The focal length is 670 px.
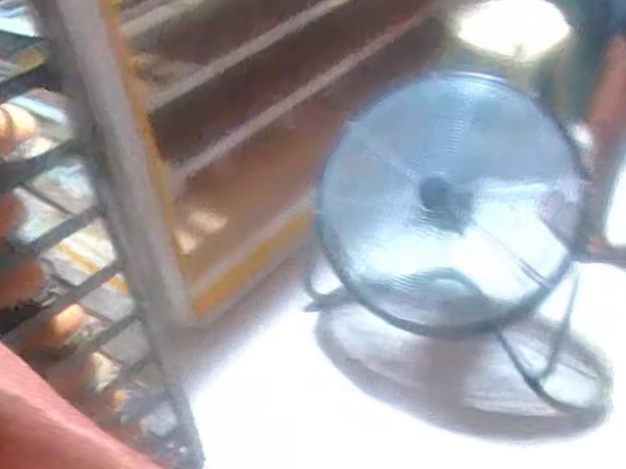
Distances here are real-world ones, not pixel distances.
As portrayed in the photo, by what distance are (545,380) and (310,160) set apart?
737 mm

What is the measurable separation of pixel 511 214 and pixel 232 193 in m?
0.714

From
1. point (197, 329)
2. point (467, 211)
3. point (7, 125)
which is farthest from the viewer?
point (197, 329)

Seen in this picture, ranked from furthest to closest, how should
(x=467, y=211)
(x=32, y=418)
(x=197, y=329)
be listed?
(x=197, y=329) > (x=467, y=211) > (x=32, y=418)

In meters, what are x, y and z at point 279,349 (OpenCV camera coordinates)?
(-0.082, 0.278, 1.619)

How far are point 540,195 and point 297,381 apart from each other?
2.513ft

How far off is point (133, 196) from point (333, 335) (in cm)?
56.2

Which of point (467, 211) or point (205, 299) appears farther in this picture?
point (205, 299)

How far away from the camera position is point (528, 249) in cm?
175.4

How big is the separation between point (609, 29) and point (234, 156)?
3.278 ft

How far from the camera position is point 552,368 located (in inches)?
56.52

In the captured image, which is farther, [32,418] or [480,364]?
[480,364]

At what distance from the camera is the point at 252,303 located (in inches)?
65.52

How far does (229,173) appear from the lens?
5.345 feet

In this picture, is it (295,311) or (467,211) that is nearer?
(467,211)

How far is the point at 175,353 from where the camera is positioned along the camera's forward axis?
5.102 feet

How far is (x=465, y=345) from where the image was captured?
147.3cm

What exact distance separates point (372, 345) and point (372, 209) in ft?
1.027

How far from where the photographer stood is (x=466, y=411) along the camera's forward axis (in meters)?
1.426

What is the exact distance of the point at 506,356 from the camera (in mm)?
1459

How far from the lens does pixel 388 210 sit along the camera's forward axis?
151.7cm

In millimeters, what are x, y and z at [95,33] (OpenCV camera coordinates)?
(-370, -343, 1139)

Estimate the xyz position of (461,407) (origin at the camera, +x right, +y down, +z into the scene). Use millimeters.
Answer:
(318, 372, 1437)
